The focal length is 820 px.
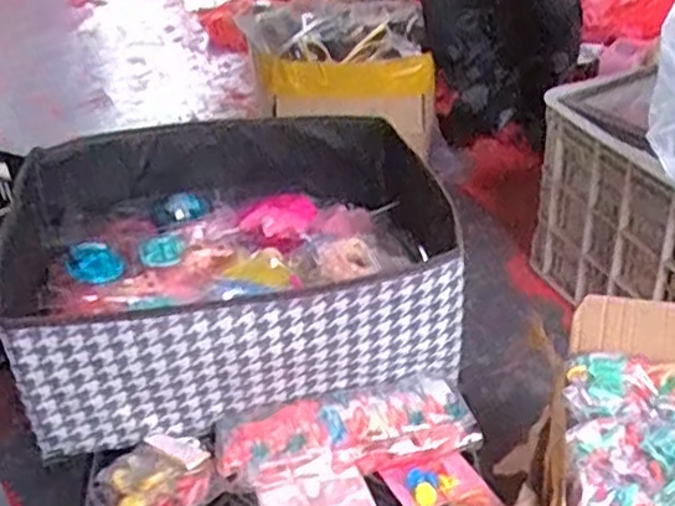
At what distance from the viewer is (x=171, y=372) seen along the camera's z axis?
2.427 ft

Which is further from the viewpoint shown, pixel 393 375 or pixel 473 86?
pixel 473 86

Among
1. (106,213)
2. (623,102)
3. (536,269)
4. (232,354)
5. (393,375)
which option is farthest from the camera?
(536,269)

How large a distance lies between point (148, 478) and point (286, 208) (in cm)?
33.7

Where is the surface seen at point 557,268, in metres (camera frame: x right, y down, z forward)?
(0.350, 0.025, 1.283)

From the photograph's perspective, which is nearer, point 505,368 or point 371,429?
point 371,429

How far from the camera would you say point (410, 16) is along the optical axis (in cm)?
150.0

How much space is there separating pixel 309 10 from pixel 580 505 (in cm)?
114.9

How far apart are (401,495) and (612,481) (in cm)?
19.1

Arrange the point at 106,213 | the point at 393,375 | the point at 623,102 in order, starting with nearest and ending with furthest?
the point at 393,375 < the point at 106,213 < the point at 623,102

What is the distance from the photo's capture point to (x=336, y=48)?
147.0cm

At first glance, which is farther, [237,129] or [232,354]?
[237,129]

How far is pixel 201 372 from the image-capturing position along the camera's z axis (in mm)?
744

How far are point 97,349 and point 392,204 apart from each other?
0.422 metres

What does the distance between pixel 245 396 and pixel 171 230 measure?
258 millimetres

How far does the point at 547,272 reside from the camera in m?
1.301

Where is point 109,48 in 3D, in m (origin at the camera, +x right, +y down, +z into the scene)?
(-0.578, -0.521, 2.176)

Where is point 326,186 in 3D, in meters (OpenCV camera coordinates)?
(-0.013, -0.083, 1.043)

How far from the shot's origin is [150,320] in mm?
695

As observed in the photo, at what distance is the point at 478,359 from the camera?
1.170 m

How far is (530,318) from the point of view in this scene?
1246 mm

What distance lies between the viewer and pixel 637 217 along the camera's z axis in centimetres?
108.2

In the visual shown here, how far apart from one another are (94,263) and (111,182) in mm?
148
